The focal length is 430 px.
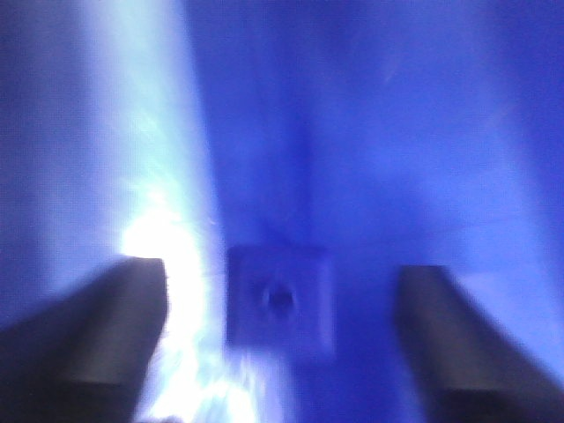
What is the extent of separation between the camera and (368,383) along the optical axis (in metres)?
0.237

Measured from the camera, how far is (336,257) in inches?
10.14

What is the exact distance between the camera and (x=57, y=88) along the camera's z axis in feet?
0.876

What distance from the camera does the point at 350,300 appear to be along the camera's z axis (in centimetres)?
25.3

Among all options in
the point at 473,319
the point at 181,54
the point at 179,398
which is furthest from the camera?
the point at 181,54

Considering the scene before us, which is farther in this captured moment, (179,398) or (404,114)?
(404,114)

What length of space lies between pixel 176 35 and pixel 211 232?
12.8cm

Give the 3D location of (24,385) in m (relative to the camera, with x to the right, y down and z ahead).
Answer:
(-0.035, 0.028, 0.062)

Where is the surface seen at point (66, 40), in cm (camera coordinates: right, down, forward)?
(-12.8, -9.5, 27.4)

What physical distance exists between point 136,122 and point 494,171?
22.2cm

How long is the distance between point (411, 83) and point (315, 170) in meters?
0.086

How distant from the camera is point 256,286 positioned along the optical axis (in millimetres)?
174

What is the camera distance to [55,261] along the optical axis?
0.245 m

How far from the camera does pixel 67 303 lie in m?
0.086

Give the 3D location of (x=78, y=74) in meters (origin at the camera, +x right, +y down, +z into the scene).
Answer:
(-0.119, -0.072, 0.270)

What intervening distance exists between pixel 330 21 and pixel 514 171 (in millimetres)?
150

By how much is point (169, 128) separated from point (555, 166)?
22.1cm

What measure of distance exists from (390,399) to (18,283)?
0.210 m

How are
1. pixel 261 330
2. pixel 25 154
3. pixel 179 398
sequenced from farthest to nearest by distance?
pixel 25 154 → pixel 179 398 → pixel 261 330

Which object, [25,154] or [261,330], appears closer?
[261,330]

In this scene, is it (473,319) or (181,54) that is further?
(181,54)

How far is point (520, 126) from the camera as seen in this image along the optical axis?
0.261 m

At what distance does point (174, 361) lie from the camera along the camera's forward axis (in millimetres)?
233
